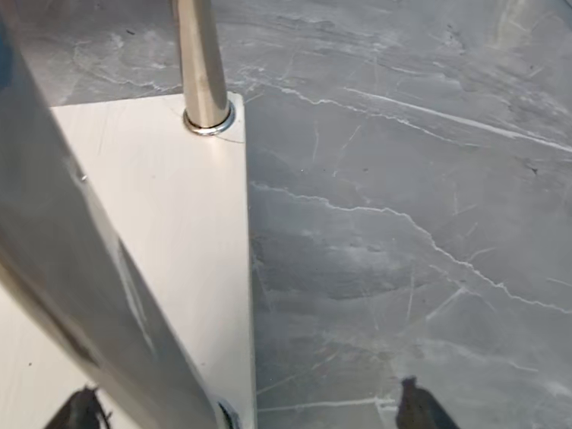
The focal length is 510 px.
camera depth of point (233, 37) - 43 cm
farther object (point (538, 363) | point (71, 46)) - point (71, 46)
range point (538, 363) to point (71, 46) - 41 cm
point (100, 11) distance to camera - 46 cm
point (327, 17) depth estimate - 44 cm
